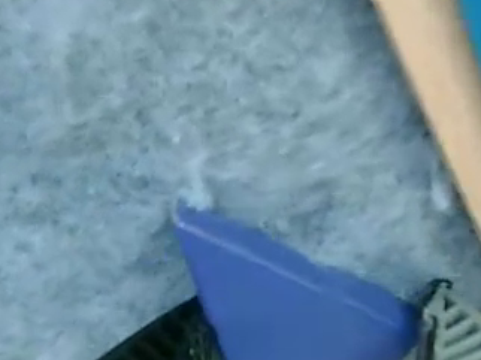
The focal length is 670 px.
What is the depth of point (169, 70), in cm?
9.4
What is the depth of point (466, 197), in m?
0.098
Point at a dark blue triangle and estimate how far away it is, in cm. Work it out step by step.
Location: (312, 335)
Opposite edges: (221, 349), (385, 291)
Size in the image = √((385 − 221)² + (349 − 291)²) = 174 px
True size ≈ 3.0 cm
Distance = focal length × true size / size in the image = 670 × 3.0 / 174 = 11.6 cm
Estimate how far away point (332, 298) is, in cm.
11.0
